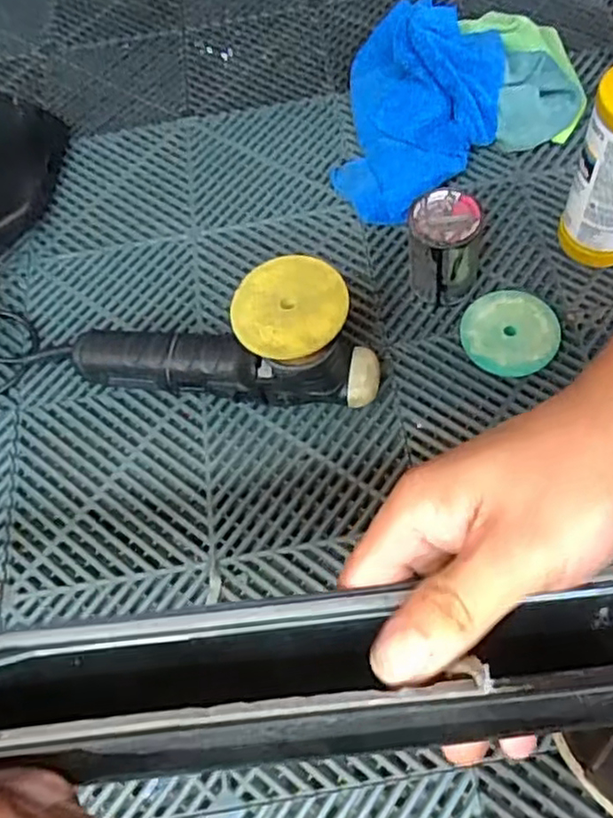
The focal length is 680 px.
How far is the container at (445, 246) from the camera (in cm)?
72.0
